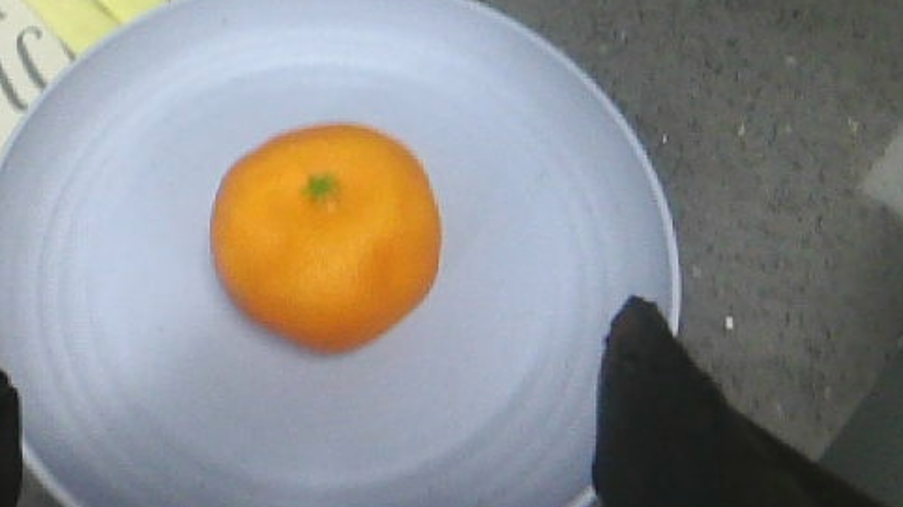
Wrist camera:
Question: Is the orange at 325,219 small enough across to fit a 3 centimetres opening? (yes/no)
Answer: no

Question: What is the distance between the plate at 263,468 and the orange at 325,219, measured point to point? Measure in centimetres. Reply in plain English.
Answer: About 8.5 centimetres, straight-line.

